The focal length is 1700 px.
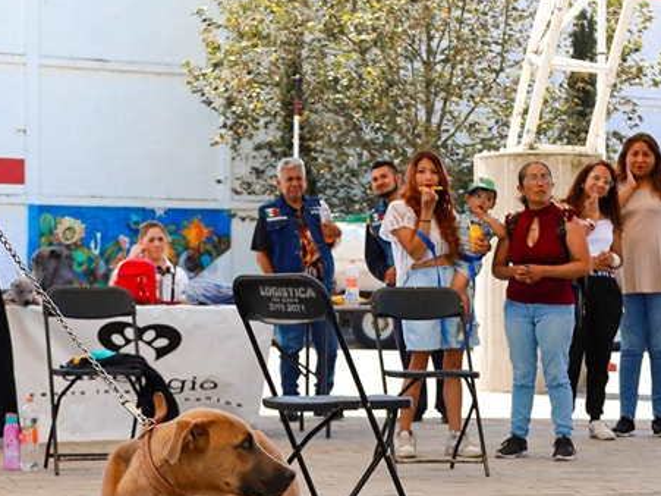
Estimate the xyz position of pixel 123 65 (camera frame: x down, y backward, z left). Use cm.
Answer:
(-385, -3591, 437)

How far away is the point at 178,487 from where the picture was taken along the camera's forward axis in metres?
4.07

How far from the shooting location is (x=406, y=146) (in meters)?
30.8

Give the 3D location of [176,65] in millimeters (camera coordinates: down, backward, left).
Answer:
(-3903, -36420, 3295)

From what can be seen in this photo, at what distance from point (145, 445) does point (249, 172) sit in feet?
106

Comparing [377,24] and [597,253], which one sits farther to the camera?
[377,24]

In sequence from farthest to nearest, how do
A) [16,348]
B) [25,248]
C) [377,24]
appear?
1. [25,248]
2. [377,24]
3. [16,348]

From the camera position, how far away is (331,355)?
12.1 meters

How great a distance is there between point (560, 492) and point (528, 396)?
1.77 m

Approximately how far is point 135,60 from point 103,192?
2.89 m

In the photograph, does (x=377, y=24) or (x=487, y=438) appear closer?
(x=487, y=438)

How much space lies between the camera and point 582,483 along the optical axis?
374 inches

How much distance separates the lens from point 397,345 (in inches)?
488

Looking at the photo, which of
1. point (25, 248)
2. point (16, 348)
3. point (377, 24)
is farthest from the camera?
point (25, 248)

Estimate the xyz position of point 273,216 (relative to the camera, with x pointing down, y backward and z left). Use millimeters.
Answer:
(-235, -12714, 428)

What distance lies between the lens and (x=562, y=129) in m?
31.9

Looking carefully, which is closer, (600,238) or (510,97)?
(600,238)

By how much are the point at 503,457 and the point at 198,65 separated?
85.8 ft

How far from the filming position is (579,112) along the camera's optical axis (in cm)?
3202

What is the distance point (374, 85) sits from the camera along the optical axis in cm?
2971

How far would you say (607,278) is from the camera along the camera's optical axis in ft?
40.4

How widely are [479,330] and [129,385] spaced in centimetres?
694

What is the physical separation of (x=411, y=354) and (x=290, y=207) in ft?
7.04
